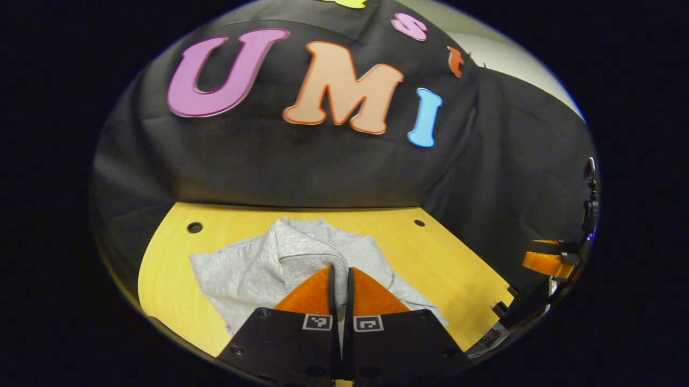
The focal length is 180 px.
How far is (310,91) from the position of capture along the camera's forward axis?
1.115ft

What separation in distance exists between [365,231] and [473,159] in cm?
68.3

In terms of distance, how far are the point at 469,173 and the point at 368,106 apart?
651mm

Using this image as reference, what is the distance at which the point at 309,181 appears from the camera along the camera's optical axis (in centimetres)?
50.3

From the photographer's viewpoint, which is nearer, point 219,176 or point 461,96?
point 219,176

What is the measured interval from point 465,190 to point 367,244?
657 millimetres

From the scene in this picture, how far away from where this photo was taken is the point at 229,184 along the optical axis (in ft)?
1.36

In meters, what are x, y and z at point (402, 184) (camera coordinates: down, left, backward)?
(-0.057, -0.221, -0.637)

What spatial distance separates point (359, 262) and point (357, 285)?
321 mm

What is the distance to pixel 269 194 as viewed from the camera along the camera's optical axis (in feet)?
1.58

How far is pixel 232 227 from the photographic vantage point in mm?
399

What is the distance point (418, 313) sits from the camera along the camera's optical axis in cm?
6.2

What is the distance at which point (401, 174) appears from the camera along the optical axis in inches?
23.93

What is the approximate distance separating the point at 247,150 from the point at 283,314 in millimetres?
437

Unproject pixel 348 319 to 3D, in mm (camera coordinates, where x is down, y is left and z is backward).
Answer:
(71, -2, -67)

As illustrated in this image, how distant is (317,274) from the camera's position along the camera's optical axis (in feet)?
0.39

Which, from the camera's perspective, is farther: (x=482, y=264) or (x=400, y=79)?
(x=482, y=264)

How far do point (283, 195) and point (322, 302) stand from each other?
18.12 inches

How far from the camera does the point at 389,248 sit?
486mm

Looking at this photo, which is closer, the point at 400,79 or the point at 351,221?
the point at 400,79

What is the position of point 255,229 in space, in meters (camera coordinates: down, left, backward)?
(0.102, 0.245, -0.423)
